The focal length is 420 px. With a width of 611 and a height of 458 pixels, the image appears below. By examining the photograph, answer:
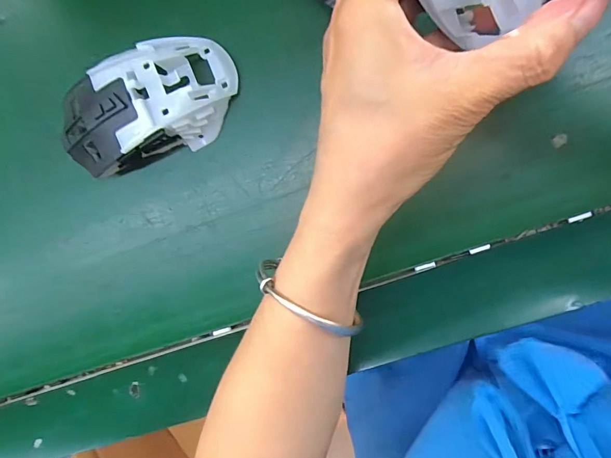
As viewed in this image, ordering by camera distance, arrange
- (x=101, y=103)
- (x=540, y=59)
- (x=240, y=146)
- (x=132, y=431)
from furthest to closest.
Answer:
(x=132, y=431) → (x=240, y=146) → (x=101, y=103) → (x=540, y=59)

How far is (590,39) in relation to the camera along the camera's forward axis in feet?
0.776

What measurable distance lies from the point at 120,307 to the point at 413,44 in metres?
0.253

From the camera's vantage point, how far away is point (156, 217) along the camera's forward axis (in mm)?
279

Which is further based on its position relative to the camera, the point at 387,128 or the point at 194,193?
the point at 194,193

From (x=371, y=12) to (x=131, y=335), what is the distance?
257mm

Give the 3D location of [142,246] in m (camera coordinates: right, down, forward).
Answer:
(-0.112, 0.012, 0.285)

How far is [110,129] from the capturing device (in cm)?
24.2

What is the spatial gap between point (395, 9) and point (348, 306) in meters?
0.131

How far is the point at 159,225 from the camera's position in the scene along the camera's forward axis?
279 millimetres

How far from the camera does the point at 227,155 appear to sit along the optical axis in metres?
0.268

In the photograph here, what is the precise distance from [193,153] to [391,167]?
159mm

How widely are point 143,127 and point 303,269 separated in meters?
0.133

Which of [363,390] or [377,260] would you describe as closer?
[377,260]

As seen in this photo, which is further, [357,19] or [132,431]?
[132,431]

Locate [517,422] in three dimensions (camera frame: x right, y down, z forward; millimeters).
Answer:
(105, 96, 206)

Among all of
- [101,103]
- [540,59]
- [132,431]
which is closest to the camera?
[540,59]

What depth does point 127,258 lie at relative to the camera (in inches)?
11.28

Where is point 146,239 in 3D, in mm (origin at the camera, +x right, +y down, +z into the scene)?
(-108, 7, 283)

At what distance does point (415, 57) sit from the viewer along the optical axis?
0.149m

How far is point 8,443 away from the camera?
0.306 m

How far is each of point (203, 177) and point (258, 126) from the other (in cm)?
4.9

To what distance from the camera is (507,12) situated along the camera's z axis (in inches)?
5.87
